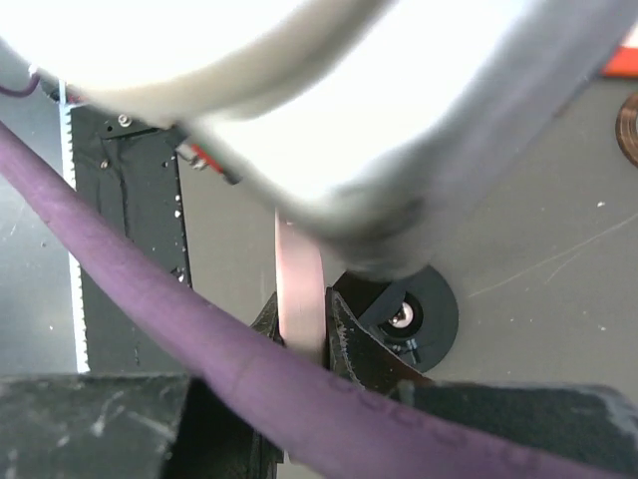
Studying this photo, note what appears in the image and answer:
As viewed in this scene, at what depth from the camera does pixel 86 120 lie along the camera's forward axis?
428 millimetres

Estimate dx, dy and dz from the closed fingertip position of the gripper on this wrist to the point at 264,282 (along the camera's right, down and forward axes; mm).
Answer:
(-50, 19, 238)

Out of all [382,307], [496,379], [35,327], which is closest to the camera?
[382,307]

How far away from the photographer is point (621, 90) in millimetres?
371

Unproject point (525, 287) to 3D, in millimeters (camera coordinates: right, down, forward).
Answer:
(192, 42, 359)

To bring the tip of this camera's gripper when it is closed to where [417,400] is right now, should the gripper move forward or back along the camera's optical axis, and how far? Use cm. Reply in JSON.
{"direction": "back", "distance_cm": 11.6}

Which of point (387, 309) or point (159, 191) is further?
point (159, 191)

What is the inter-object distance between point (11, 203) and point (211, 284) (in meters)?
0.247

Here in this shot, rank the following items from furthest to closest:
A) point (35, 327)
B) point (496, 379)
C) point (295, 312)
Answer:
point (35, 327)
point (496, 379)
point (295, 312)

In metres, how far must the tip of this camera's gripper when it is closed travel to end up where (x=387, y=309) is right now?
0.051

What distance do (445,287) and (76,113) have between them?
1.429 feet

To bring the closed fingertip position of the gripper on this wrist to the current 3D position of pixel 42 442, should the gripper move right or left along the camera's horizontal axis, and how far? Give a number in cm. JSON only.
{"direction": "left", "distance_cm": 1.8}

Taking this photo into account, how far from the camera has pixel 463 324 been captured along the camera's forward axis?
36.1 cm

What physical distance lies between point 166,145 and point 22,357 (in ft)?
0.877

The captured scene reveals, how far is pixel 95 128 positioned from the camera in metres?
0.425

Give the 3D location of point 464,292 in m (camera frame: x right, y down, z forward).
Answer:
(0.136, 0.047, 0.365)

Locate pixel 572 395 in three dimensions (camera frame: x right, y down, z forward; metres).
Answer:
(0.022, 0.013, 0.033)

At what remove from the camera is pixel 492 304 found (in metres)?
0.360

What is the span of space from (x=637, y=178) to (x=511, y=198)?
0.376 feet

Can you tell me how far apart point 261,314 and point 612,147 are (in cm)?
40.3

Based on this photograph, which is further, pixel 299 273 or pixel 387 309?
pixel 387 309

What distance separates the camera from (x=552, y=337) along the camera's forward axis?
1.151 ft

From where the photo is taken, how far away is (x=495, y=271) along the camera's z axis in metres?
0.364

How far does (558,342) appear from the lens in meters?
0.350

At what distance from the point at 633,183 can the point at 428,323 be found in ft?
0.762

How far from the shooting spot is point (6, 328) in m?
0.407

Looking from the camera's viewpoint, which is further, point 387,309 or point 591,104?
point 591,104
